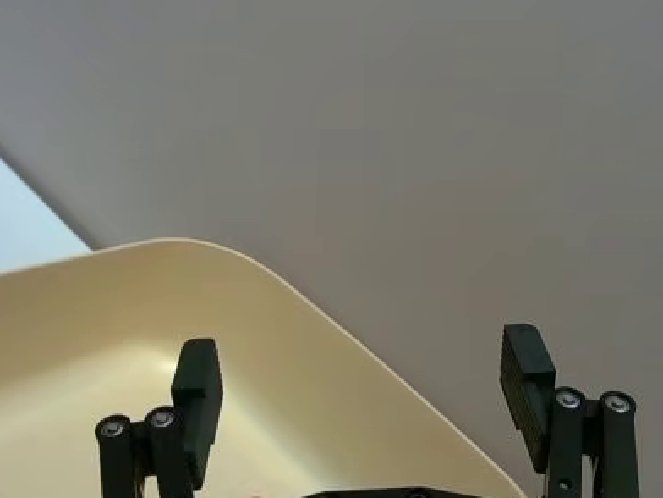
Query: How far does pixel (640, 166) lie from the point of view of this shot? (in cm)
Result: ~23.6 centimetres
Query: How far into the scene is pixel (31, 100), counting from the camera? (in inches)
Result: ~17.6 inches
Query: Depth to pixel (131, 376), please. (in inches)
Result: ~14.1 inches
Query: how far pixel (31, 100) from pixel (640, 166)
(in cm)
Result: ~38.6 centimetres
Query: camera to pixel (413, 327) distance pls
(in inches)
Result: ~12.3 inches
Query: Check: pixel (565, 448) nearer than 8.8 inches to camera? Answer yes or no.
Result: yes
